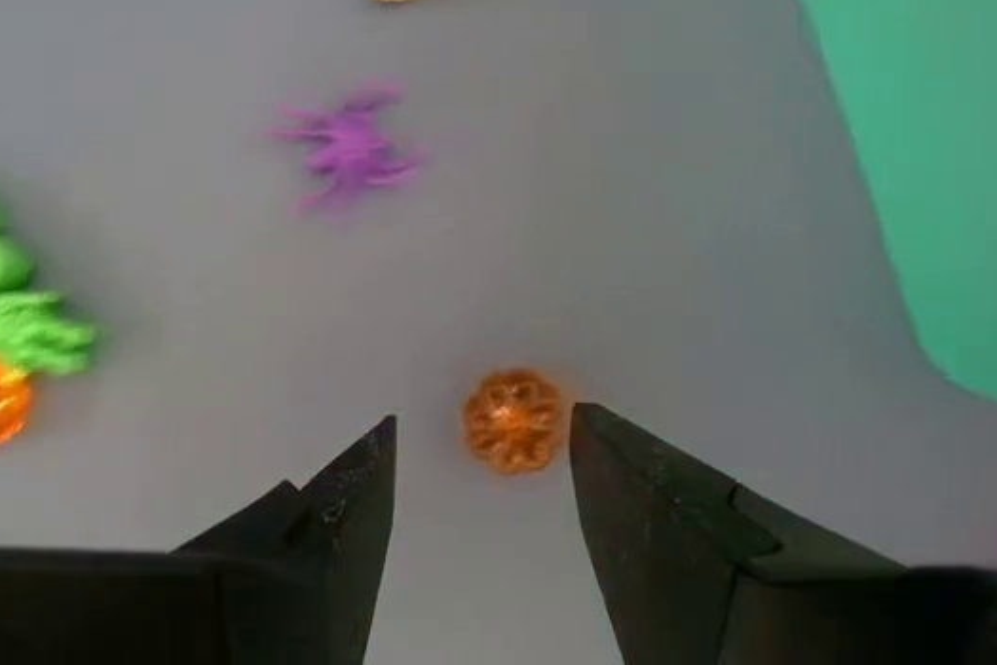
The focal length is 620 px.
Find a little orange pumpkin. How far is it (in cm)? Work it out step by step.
Location: (515, 422)
Edges: (513, 369), (513, 474)
Apparent size = 474 - 369 = 105 px
Physical size ~ 2.3 cm
Distance from the camera = focal length * physical size / apparent size = 620 * 2.3 / 105 = 13.6 cm
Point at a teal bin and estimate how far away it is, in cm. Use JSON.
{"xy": [923, 170], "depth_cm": 11.7}
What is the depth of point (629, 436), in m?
0.090
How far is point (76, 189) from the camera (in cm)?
14.4
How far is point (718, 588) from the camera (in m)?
0.060
